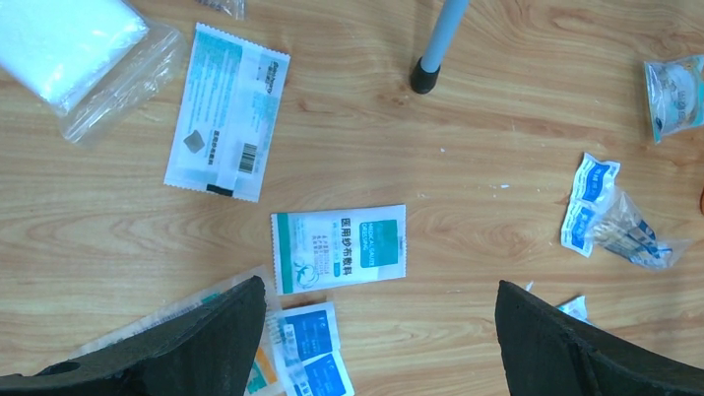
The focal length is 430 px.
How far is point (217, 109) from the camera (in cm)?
27.4
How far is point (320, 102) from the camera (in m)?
0.30
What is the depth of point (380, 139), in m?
0.32
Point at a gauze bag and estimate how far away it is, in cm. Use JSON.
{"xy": [65, 44], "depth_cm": 22.4}
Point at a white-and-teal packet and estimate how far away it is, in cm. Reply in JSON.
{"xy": [339, 247], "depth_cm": 32.1}
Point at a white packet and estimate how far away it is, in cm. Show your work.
Location: (227, 110)
Endpoints: (211, 192), (244, 39)
Span in pixels = √((244 − 211)² + (192 − 39)²) = 157 px
Actual span ≈ 10.1 cm
Depth = focal length × actual span / span in pixels = 430 × 10.1 / 157 = 27.7 cm
